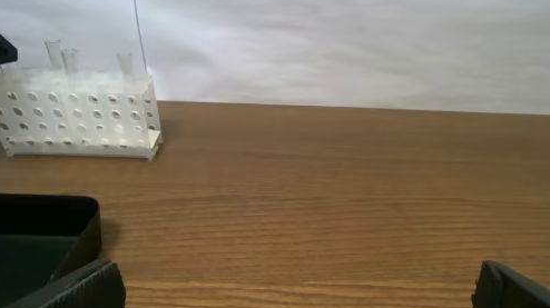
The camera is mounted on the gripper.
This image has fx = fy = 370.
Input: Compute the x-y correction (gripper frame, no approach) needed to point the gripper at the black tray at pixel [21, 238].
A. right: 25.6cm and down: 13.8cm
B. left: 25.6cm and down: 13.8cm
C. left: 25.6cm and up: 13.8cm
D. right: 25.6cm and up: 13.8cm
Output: B.
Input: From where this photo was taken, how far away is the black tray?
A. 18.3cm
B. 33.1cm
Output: B.
